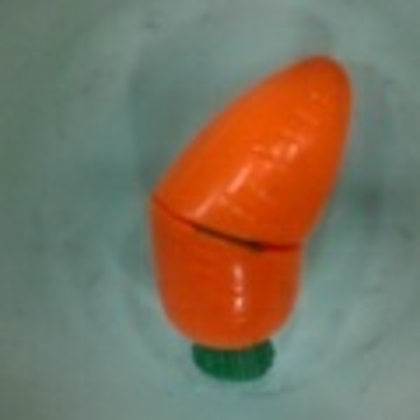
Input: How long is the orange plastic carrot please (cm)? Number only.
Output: 6.2
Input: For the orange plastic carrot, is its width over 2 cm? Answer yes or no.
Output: yes
